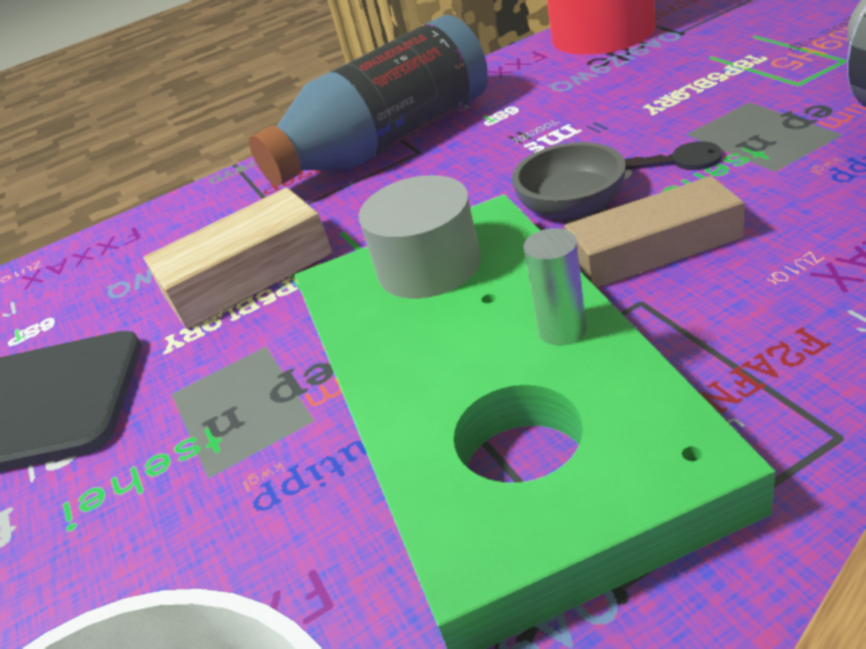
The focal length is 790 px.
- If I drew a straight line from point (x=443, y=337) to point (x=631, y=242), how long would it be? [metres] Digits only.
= 0.089
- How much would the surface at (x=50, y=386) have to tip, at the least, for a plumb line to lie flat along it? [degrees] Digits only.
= 90
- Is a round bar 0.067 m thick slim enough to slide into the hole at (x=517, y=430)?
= No
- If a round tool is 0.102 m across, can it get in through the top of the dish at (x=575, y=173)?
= No
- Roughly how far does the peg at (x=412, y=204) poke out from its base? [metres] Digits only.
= 0.030
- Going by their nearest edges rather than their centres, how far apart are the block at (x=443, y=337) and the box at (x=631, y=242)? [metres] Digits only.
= 0.009
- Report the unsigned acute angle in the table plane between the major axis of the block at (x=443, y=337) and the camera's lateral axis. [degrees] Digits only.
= 70
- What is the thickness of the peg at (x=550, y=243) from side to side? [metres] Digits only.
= 0.017
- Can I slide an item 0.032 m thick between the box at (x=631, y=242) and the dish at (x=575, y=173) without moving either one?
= No
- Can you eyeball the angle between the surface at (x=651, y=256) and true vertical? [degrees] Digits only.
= 0
